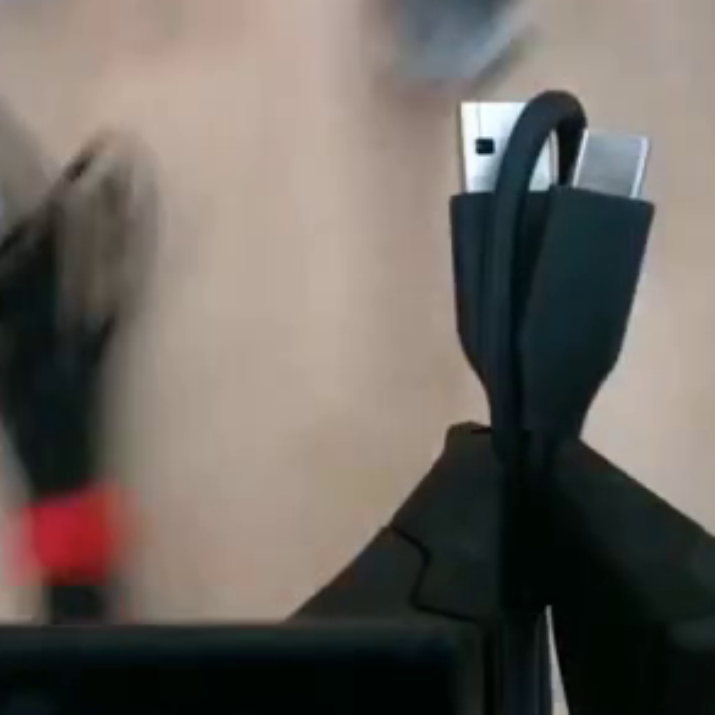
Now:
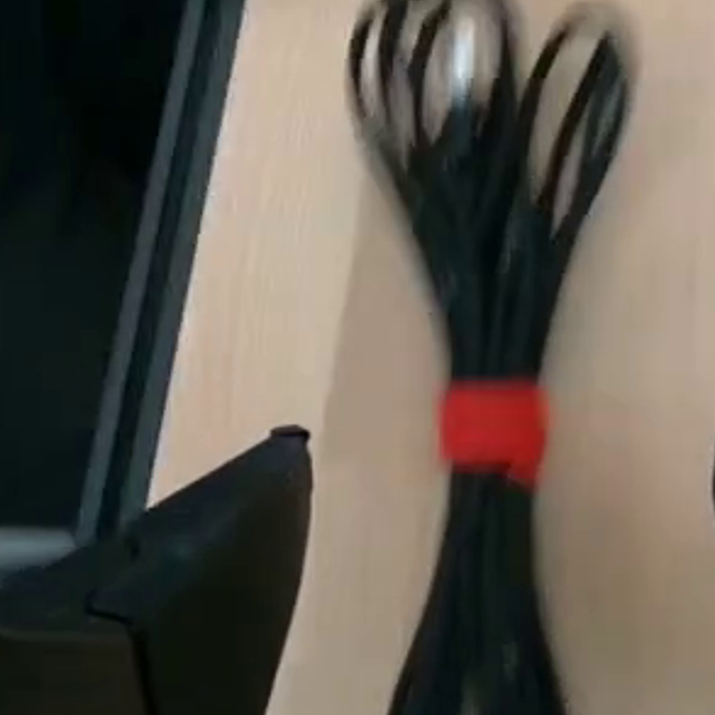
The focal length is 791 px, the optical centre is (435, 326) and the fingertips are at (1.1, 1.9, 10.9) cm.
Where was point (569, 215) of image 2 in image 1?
[103, 327]
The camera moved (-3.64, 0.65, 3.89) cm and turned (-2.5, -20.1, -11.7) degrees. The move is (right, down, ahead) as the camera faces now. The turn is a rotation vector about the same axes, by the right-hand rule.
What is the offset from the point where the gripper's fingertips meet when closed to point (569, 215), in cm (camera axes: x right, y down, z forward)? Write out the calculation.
In image 1: (103, 327)
Lens distortion: small
Without the rotation = (103, 327) rotated by (2.5, 20.1, 11.7) degrees = (405, 258)
Parallax in x = 405 - 569 = -164 px
Pixels from centre = 405 - 435 = -30 px
Depth = (focal length · move right - pixels from centre · move ahead) / parallax = (791 · (-3.64) - (-30) · 3.89) / (-164) = (-2879.24 - (-116.7)) / (-164) = -2762.54 / (-164) = 16.8 cm
Right of the camera = (x - centre x) · depth / focal length = (569 - 435) · 16.8 / 791 = 2.8 cm
Down from the camera = (y - centre y) · depth / focal length = (215 - 326) · 16.8 / 791 = -2.4 cm
From the fingertips = (right, down, depth) - fingertips = (2.8, -2.4, 16.8) - (1.1, 1.9, 10.9) = (1.7, -4.3, 5.9) cm
If I closed now, would that point be between the fingertips? no
